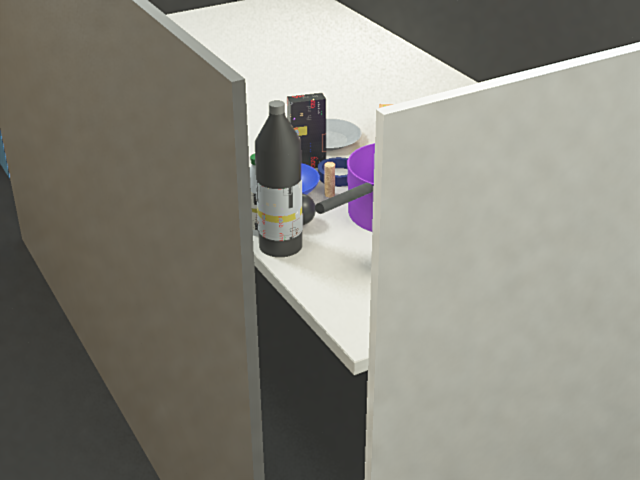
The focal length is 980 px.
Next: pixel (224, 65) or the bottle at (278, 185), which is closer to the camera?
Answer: Pixel (224, 65).
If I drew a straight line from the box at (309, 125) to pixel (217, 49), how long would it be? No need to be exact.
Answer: 0.8 m.
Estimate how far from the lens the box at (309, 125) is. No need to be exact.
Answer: 2.2 m.
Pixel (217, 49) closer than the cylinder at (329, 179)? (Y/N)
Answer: N.
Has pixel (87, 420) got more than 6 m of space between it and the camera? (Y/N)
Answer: N.
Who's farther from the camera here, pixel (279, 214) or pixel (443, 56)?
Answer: Pixel (443, 56).
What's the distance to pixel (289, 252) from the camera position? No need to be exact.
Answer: 1.9 m.
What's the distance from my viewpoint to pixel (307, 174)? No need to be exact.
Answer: 2.2 m.
